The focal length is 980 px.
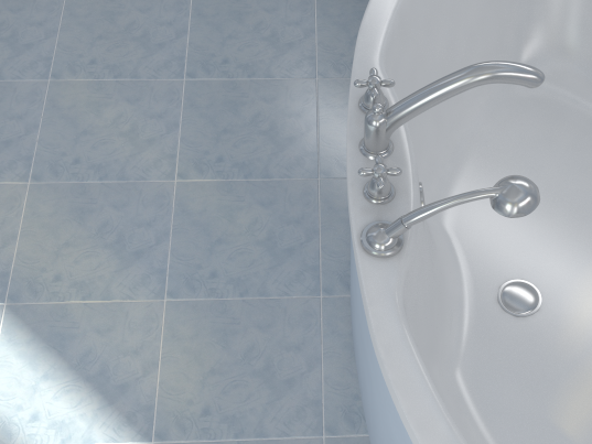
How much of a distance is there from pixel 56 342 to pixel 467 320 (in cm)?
86

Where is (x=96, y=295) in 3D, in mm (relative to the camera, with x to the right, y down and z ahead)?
(-423, 160, 2144)

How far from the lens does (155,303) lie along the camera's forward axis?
2126 millimetres

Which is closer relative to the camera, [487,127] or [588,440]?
[588,440]

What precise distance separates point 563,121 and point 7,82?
1384mm

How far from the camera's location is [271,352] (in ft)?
6.69

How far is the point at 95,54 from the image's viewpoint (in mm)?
2601

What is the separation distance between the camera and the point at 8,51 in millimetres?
2615

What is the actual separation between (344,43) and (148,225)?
0.75 meters

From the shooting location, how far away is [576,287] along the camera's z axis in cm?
208

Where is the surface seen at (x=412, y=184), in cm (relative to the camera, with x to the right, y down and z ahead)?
(21, -7, 173)

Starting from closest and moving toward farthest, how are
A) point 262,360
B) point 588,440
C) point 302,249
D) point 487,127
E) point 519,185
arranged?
1. point 519,185
2. point 588,440
3. point 262,360
4. point 302,249
5. point 487,127

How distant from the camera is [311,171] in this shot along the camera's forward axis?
2.34m

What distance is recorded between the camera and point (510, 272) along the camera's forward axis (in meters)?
2.11

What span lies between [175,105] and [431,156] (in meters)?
0.66

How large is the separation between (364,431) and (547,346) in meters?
0.43

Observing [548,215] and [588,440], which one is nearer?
[588,440]

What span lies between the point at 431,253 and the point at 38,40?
1271mm

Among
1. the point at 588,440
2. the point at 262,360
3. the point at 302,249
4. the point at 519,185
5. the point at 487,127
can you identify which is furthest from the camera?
the point at 487,127

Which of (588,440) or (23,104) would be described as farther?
(23,104)

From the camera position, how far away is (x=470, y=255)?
2.14m

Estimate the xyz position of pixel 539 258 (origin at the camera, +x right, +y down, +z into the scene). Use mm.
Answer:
(541, 80, 2132)

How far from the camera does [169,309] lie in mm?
2116
